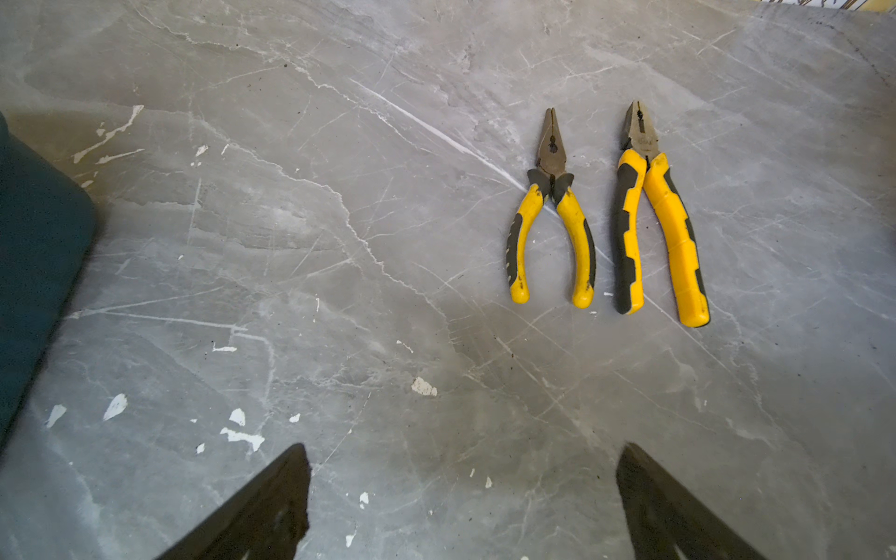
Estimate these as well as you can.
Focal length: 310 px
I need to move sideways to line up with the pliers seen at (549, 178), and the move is 2.6 inches right.
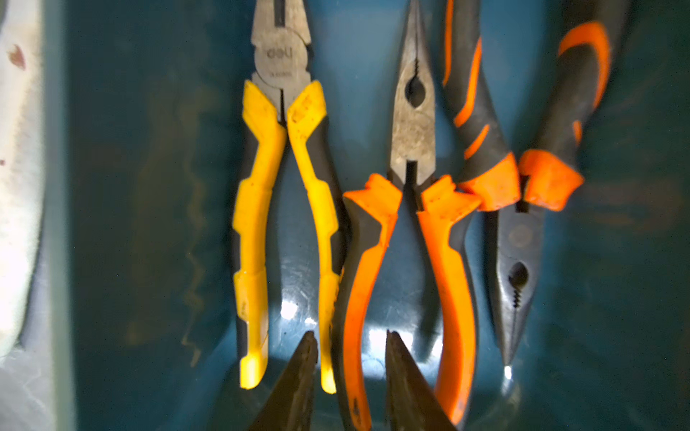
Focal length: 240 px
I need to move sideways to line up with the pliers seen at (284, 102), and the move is 1.0 inches left.
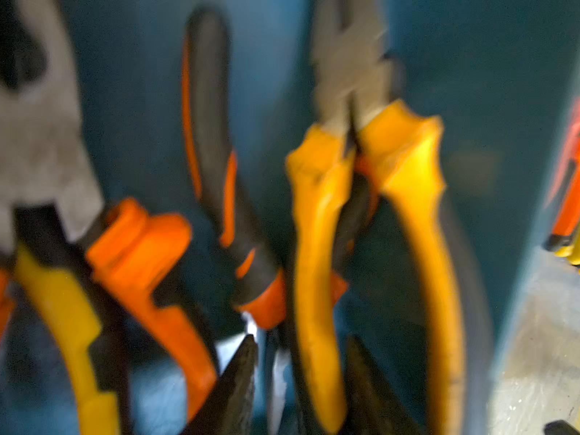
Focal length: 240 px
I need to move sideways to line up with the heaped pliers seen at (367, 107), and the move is 0.8 inches right.
